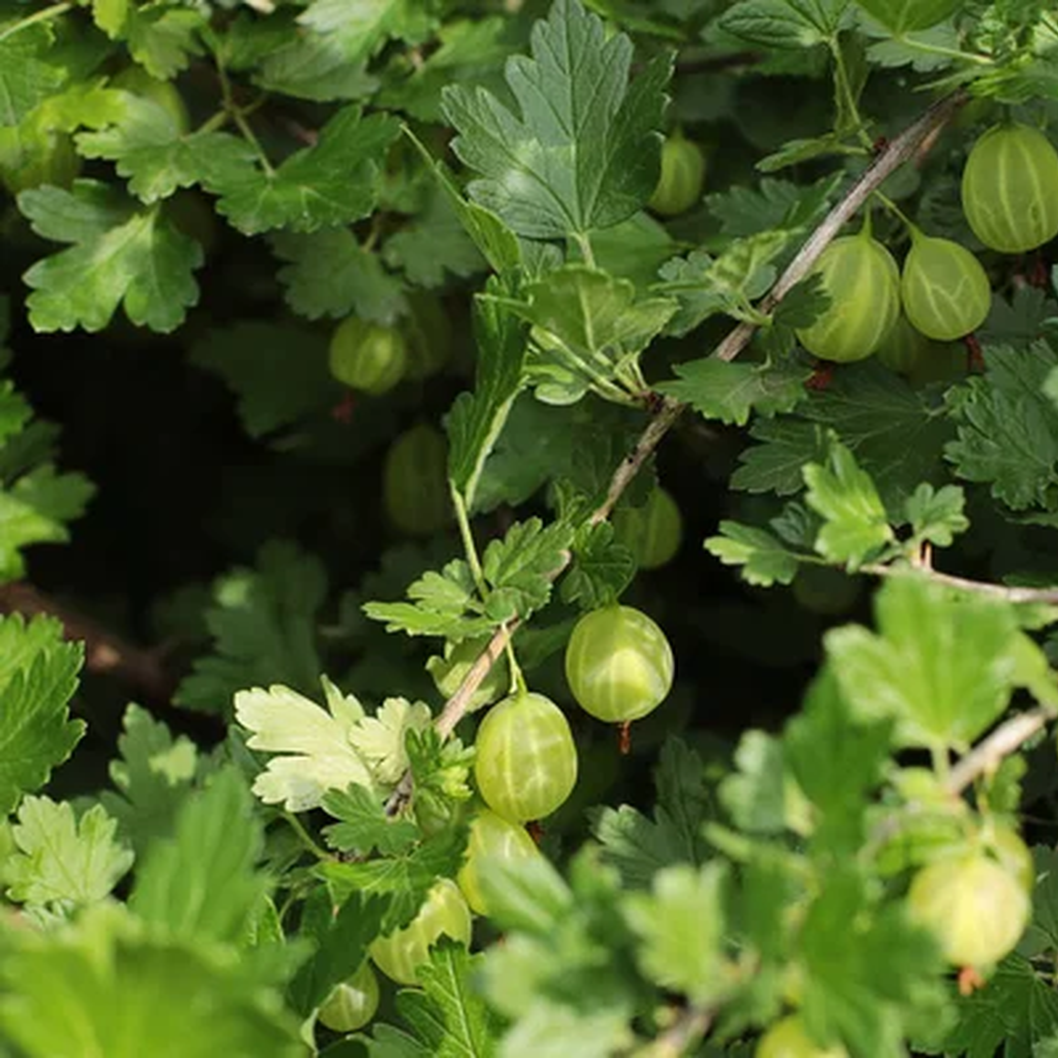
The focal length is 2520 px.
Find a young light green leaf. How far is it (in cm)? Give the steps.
Location: (929, 662)
Opposite edges: (829, 659), (1014, 665)
Apparent size = sqrt((1014 - 829)^2 + (665 - 659)^2) = 185 px
True size: about 2.2 cm
Distance = focal length * true size / apparent size = 2520 * 2.2 / 185 = 30.0 cm
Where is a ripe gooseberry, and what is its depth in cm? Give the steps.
Location: (853, 300)
Opposite edges: (837, 361), (868, 234)
Apparent size = sqrt((868 - 837)^2 + (361 - 234)^2) = 131 px
True size: about 2.1 cm
Distance = focal length * true size / apparent size = 2520 * 2.1 / 131 = 40.4 cm
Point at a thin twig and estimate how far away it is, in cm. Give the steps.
Location: (720, 353)
Opposite edges: (387, 813), (953, 93)
Apparent size = sqrt((953 - 387)^2 + (813 - 93)^2) = 916 px
True size: about 15.0 cm
Distance = focal length * true size / apparent size = 2520 * 15.0 / 916 = 41.3 cm
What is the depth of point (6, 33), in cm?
47.2
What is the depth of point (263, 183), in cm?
48.2
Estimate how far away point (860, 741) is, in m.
0.29
